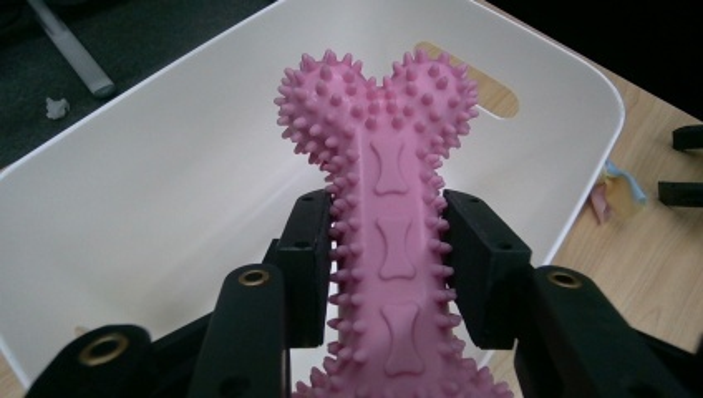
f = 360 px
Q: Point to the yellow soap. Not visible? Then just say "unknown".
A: unknown
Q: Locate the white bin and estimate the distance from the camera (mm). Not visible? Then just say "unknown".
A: x=156, y=206, 209 millimetres
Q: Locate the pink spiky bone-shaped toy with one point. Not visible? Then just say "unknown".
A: x=390, y=216
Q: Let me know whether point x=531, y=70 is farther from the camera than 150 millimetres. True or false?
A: true
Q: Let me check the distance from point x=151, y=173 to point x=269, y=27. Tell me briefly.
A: 103 millimetres or so.
